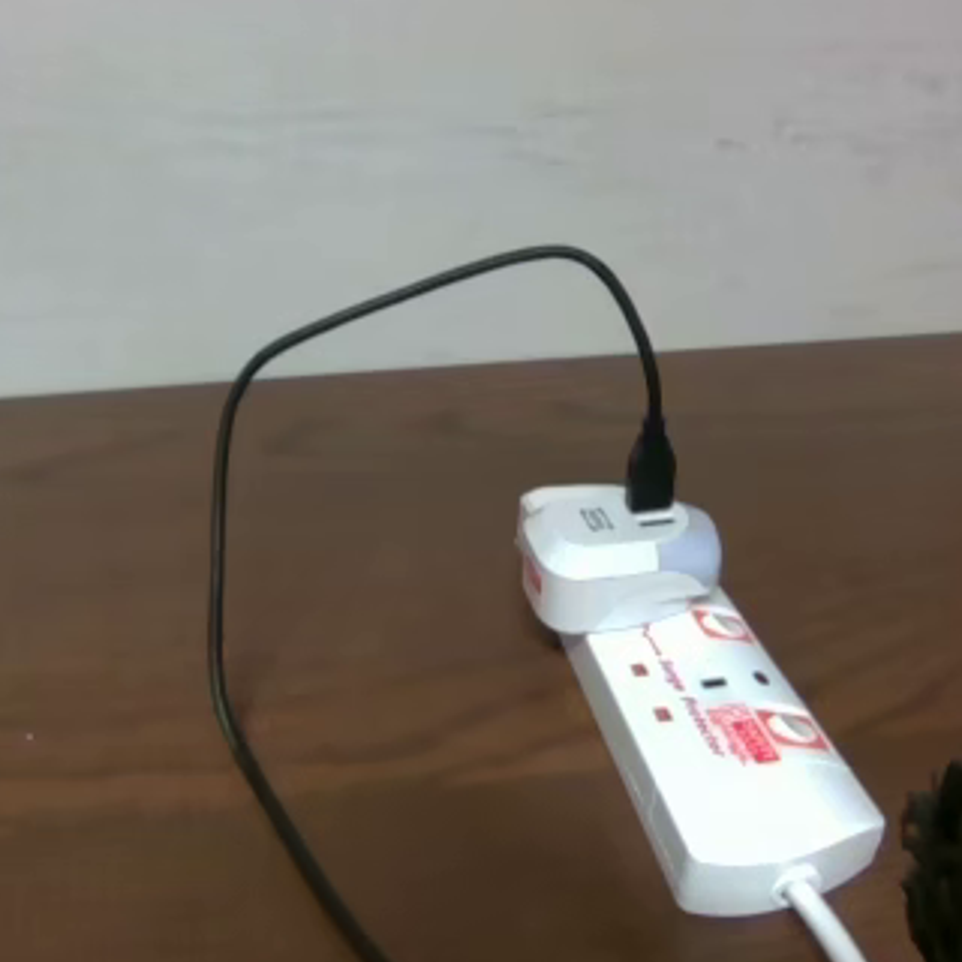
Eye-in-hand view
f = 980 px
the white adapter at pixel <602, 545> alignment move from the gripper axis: 2.6 inches to the right, 3.3 inches down
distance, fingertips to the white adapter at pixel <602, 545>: 10.2 inches
